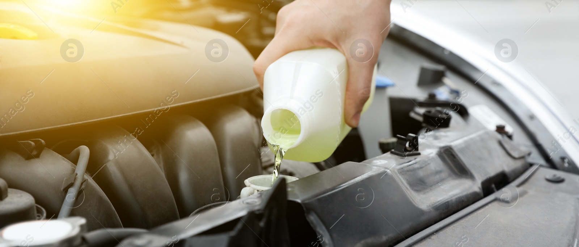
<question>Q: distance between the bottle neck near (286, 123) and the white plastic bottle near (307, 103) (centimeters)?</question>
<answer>about 5 cm</answer>
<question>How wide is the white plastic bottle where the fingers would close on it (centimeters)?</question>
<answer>about 11 cm</answer>
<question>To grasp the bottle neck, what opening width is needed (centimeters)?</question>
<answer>about 5 cm</answer>
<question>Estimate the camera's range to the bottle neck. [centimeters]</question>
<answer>about 48 cm</answer>
